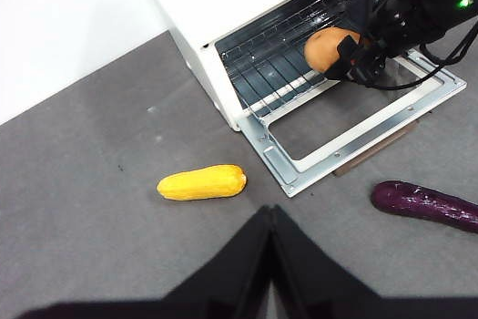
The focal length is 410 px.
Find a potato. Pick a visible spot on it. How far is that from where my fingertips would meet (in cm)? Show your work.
Where the fingertips would meet: pixel (273, 234), depth ~ 12.3 cm
Potato: pixel (320, 48), depth ~ 53.9 cm
Ahead = object depth - fingertip depth = 53.9 - 12.3 = 41.6 cm
Right of the fingertips ~ 6.5 cm
Down from the fingertips ~ -14.3 cm
Distance = sqrt(ahead**2 + right**2 + down**2) = sqrt(41.6**2 + 6.5**2 + (-14.3)**2) = 44.5 cm
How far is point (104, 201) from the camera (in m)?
0.642
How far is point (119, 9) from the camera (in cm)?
79.5
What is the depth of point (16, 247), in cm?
62.8
